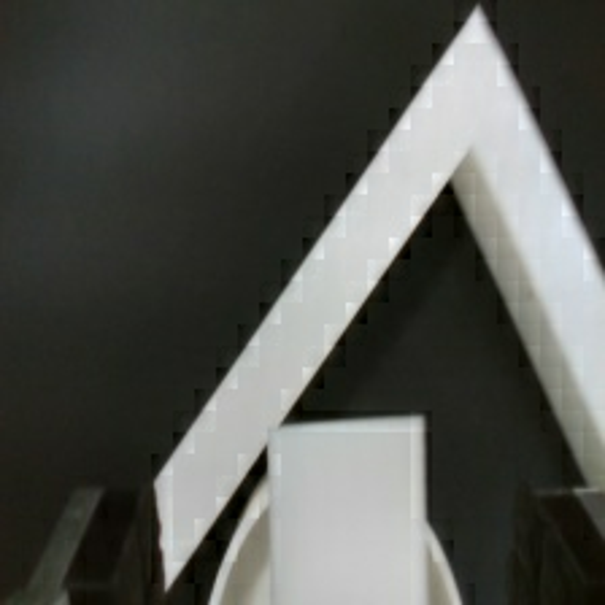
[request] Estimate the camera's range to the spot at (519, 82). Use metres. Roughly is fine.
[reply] About 0.18 metres.
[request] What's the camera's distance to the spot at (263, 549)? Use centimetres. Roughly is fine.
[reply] Depth: 18 centimetres.
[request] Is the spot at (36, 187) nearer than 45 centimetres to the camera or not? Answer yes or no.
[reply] Yes
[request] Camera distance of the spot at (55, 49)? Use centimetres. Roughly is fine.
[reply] Around 19 centimetres.
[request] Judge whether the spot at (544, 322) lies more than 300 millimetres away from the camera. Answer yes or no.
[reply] No
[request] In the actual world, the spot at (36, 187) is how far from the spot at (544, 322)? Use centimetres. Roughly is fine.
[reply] It comes to 21 centimetres.
